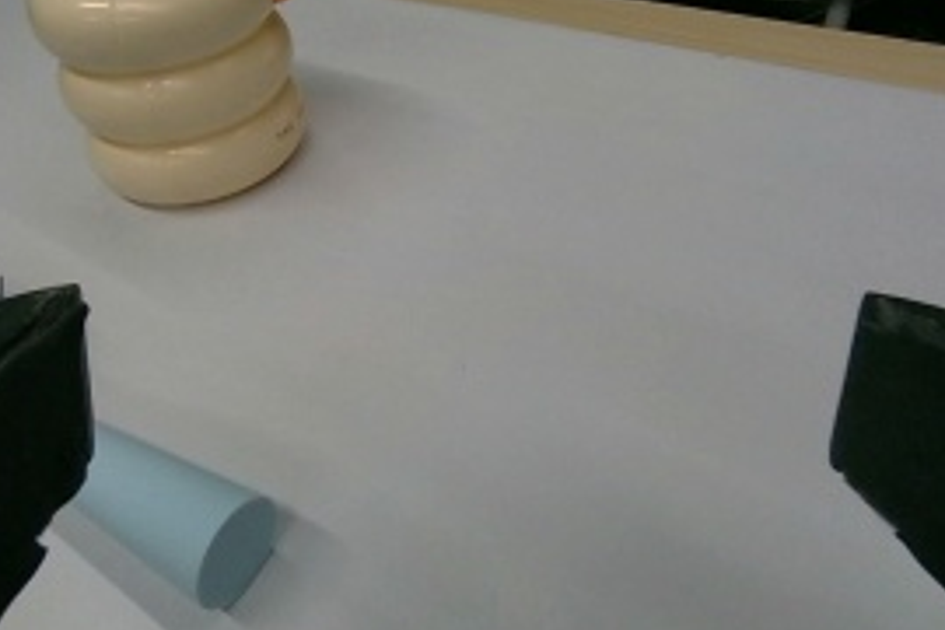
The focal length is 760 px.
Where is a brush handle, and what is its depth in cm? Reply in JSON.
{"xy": [190, 523], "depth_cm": 19.1}
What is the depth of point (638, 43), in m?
0.408
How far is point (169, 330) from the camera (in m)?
0.283
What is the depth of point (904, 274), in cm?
25.6
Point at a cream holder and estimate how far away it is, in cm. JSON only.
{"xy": [155, 19], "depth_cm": 28.4}
